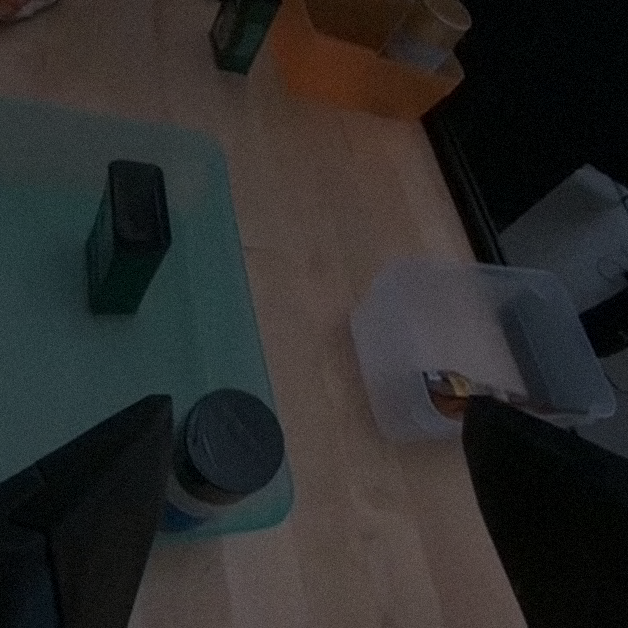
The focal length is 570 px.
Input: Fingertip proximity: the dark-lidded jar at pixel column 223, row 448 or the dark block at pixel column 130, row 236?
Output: dark-lidded jar
